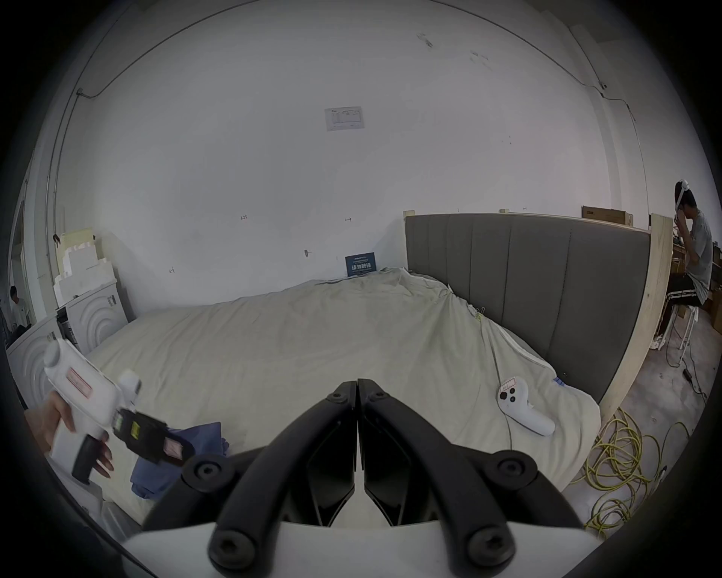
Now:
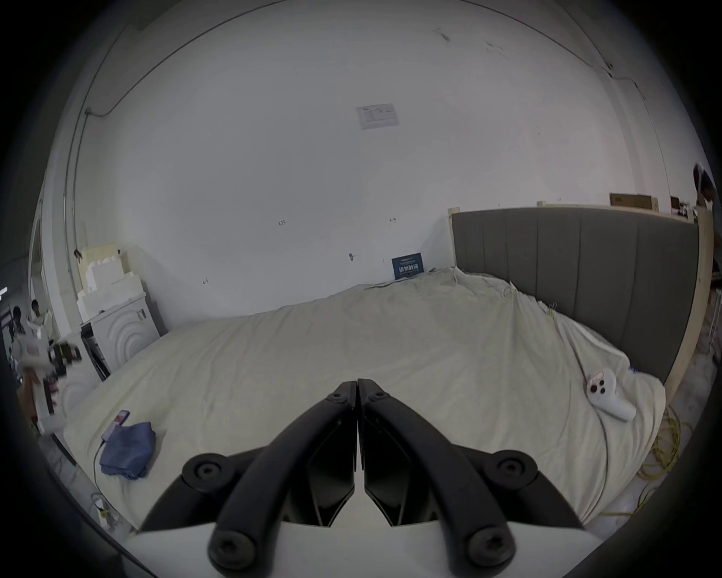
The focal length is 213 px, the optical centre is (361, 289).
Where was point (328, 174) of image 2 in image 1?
[289, 173]
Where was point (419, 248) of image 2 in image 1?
[372, 247]
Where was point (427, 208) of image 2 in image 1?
[383, 209]
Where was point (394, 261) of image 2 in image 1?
[347, 259]
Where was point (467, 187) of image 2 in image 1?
[425, 191]
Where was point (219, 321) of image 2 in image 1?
[182, 310]
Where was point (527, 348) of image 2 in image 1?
[444, 349]
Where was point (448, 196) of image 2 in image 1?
[405, 199]
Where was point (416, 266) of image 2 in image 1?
[369, 265]
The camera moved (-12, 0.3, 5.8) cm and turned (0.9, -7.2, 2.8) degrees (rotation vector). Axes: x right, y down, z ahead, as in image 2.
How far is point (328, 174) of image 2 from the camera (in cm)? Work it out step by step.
In image 1: (289, 173)
Lens distortion: too large to triangulate
Depth ≈ 105.8 cm
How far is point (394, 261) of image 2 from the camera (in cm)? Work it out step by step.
In image 1: (347, 259)
Lens distortion: small
Without the rotation = (347, 259) rotated by (-0.9, 7.2, -2.8) degrees = (372, 262)
Parallax in x = 372 - 394 = -22 px
Pixels from centre = 372 - 361 = 11 px
Depth = (focal length * move right - pixels from centre * move ahead) / parallax = (213 * (-12) - 11 * 5.8) / (-22) = (-2556 - 63.8) / (-22) = -2619.8 / (-22) = 119.1 cm
